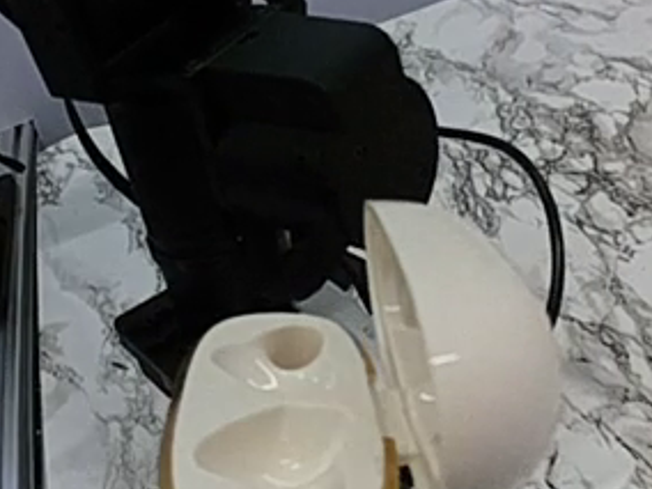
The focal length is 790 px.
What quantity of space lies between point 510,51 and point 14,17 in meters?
0.51

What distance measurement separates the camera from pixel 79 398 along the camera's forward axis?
1.527 feet

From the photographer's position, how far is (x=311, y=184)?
0.776 ft

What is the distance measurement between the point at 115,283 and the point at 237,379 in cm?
48.6

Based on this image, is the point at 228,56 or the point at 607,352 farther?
the point at 607,352

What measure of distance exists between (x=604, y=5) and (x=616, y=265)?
1.188 ft

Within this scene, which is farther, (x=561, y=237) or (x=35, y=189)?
(x=35, y=189)

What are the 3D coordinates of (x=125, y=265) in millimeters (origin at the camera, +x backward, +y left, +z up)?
(-561, 145, -17)

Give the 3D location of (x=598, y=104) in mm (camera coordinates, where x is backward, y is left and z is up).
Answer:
(-577, -210, 102)

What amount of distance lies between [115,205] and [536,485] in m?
0.41

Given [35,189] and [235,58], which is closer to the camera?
[235,58]

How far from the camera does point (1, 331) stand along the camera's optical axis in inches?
21.00

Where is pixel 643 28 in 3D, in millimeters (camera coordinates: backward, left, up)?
(-652, -288, 184)

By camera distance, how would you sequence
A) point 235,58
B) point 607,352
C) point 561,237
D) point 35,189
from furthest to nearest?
point 35,189 → point 561,237 → point 607,352 → point 235,58

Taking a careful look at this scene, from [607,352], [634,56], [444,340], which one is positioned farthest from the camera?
[634,56]

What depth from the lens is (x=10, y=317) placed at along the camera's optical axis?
54.2 cm

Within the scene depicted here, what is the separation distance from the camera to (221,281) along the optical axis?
0.31 m

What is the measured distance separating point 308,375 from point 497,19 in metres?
0.70

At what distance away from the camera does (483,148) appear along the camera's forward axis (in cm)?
57.2

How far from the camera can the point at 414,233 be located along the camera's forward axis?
0.297 feet

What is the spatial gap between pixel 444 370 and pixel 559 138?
515mm

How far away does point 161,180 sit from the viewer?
0.28 meters

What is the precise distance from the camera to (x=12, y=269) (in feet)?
1.93
